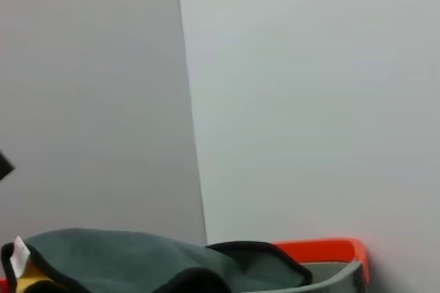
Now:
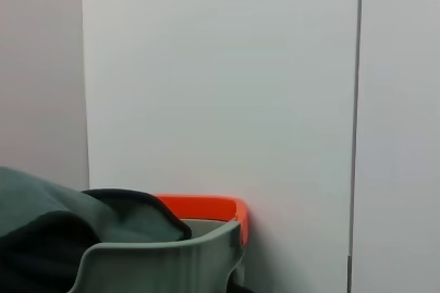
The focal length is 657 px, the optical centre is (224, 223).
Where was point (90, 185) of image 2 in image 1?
[208, 240]
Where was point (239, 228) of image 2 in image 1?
[361, 267]
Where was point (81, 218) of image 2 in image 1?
[212, 272]
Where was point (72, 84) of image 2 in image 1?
[184, 148]
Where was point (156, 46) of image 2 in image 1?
[259, 105]
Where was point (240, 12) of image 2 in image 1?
[337, 64]
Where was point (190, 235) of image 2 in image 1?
[311, 278]
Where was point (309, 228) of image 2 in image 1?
[430, 261]
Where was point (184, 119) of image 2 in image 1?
[293, 169]
